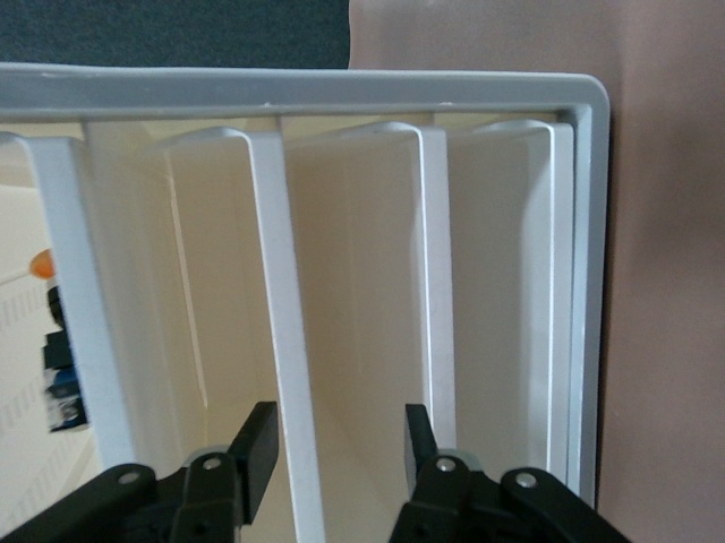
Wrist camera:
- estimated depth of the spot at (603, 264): 21.4 cm
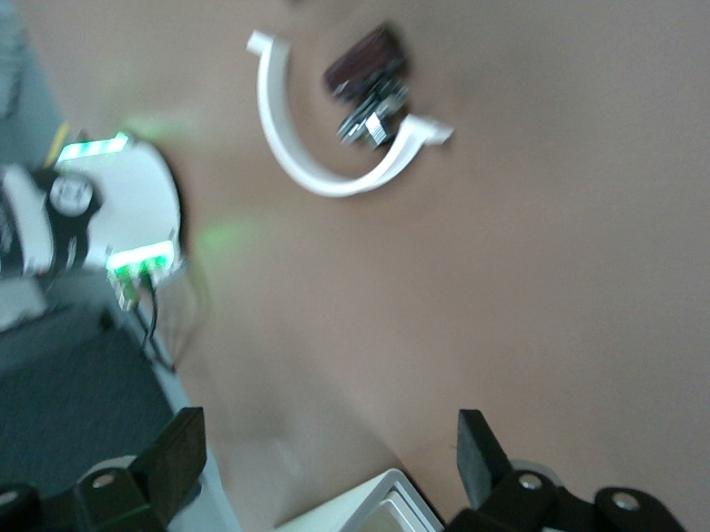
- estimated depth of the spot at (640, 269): 25.6 cm
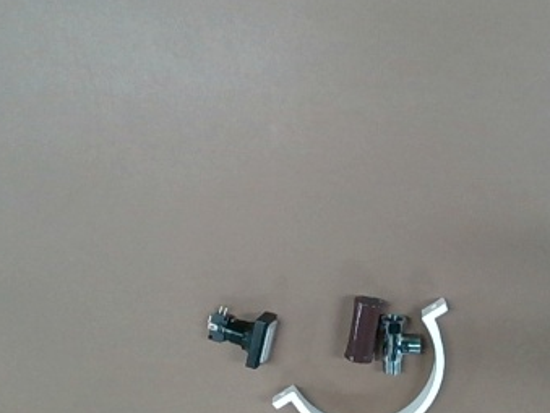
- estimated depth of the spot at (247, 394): 63.7 cm
